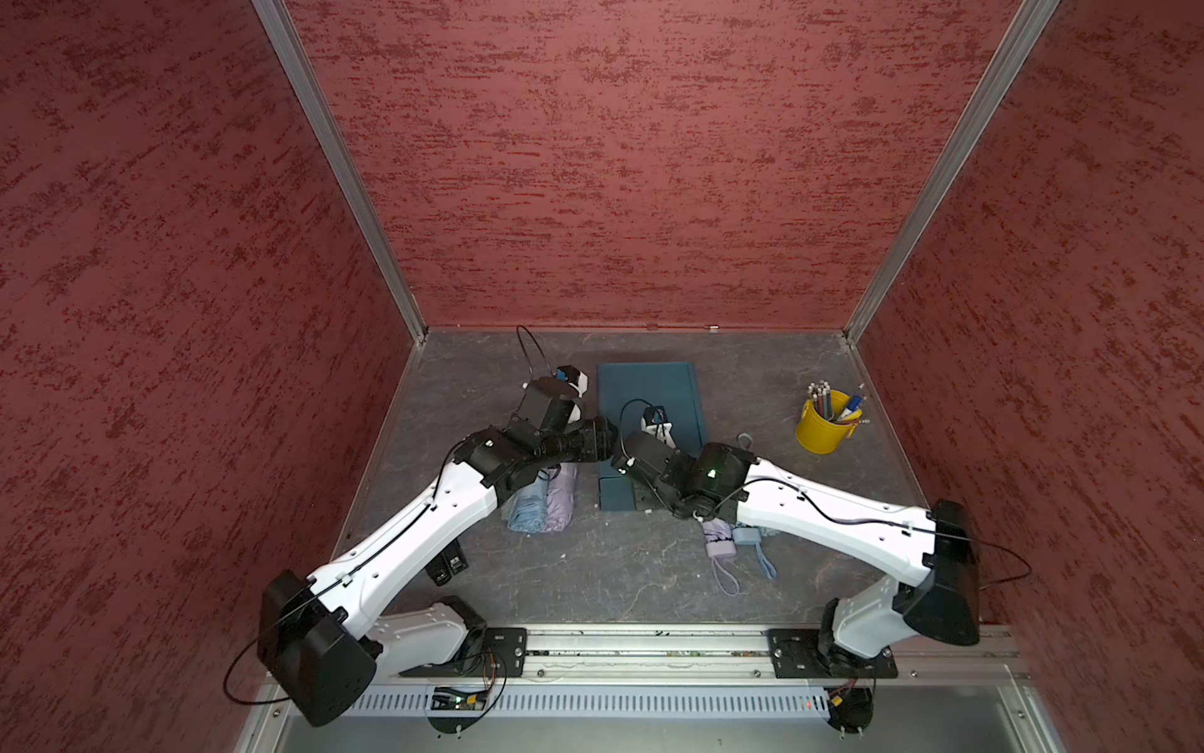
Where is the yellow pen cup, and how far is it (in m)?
(815, 433), 0.949 m
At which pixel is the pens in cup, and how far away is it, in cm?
(820, 391), 89.4 cm
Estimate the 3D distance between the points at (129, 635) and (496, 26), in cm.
96.2
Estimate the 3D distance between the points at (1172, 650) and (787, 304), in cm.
86.1
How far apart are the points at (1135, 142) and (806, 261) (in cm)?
55.1
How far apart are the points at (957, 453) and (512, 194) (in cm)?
104.6
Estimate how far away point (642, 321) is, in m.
1.260
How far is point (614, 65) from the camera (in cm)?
77.5
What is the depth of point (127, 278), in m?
0.523
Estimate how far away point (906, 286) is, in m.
1.056
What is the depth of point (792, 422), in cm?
105.4
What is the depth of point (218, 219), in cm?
63.6
